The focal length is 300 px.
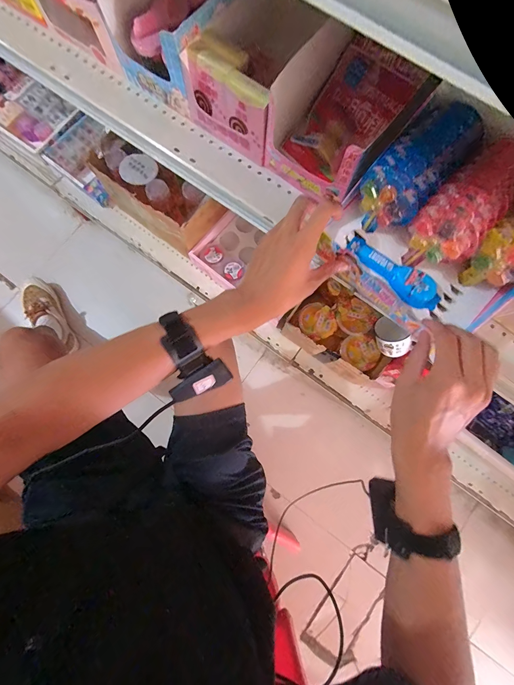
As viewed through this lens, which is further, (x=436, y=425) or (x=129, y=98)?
(x=129, y=98)

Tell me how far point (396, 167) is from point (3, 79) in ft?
4.01

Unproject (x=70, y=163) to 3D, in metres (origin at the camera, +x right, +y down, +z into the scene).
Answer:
(-0.548, -0.525, 0.881)

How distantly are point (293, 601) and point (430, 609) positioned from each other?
0.82 meters

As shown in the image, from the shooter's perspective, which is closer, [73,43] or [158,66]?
[158,66]

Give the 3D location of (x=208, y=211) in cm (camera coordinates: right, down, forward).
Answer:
(-11.9, -32.1, 73.8)

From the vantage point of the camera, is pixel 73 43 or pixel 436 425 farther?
pixel 73 43

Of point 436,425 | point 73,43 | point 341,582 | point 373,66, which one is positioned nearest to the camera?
point 436,425

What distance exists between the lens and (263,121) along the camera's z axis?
0.38m

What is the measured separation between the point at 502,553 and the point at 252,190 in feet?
4.10

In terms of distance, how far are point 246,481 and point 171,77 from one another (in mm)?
634

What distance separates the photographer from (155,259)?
2.897 ft

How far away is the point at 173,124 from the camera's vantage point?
0.47 meters

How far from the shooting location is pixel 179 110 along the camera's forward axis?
1.502 ft

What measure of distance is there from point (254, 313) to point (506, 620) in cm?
145.5

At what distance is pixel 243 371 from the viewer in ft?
3.19

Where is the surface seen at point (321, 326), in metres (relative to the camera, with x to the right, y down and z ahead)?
(0.158, -0.040, 0.730)

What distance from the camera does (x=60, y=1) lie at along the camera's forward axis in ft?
1.37

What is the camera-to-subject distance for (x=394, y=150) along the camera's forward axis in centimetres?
30.6

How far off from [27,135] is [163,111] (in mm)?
758

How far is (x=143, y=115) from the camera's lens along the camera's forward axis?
1.592 ft

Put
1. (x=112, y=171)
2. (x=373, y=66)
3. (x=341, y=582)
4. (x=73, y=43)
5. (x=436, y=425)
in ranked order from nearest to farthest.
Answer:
1. (x=436, y=425)
2. (x=373, y=66)
3. (x=73, y=43)
4. (x=112, y=171)
5. (x=341, y=582)

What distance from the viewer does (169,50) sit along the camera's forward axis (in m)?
0.37
